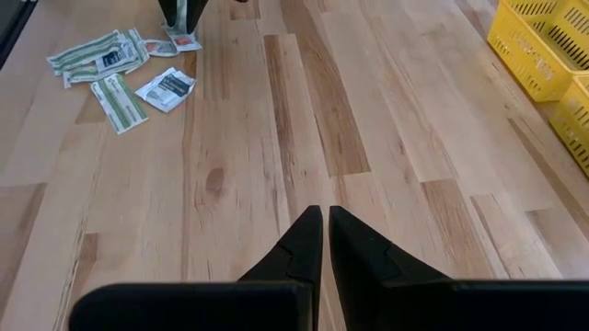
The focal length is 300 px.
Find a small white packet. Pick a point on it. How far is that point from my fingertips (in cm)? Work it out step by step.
Where the fingertips would meet: at (329, 215), depth: about 10.9 cm
Small white packet: at (167, 91), depth: about 34.0 cm
Forward = object depth - fingertip depth = 34.0 - 10.9 = 23.1 cm
Right of the fingertips: about -16.3 cm
Down from the fingertips: about -10.3 cm
Distance = sqrt(forward^2 + right^2 + down^2) = sqrt(23.1^2 + (-16.3)^2 + (-10.3)^2) = 30.1 cm
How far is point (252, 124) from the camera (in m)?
0.322
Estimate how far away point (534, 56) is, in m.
0.341
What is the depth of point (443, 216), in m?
0.274
